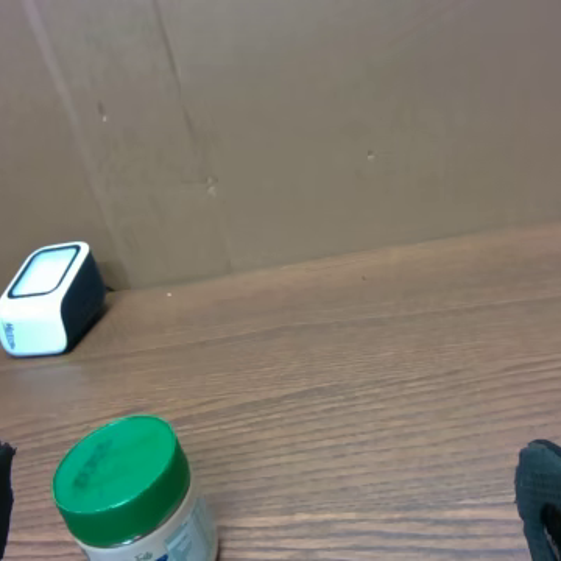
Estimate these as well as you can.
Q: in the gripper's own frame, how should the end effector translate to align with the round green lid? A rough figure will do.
Left by 77 mm / down by 121 mm
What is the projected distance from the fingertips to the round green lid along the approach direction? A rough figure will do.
Around 115 mm
